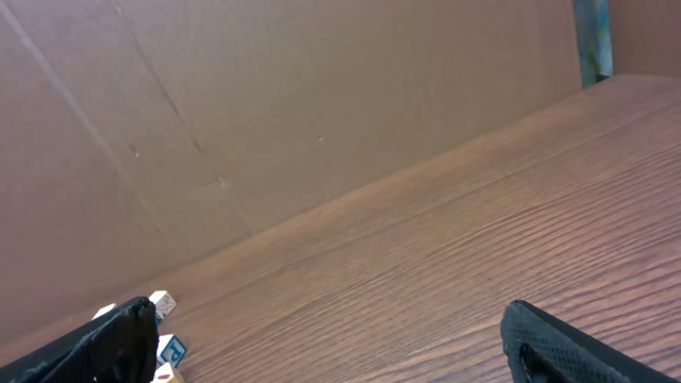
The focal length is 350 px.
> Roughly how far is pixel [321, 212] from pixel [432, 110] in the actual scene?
roughly 0.26 m
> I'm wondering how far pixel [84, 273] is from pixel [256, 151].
roughly 0.43 m
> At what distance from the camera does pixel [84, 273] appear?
roughly 0.66 m
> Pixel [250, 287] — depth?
roughly 0.50 m
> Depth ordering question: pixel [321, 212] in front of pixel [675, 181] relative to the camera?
nope
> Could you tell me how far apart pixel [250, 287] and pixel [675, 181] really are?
roughly 0.51 m
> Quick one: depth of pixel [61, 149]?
roughly 0.57 m
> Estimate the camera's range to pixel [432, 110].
roughly 0.60 m
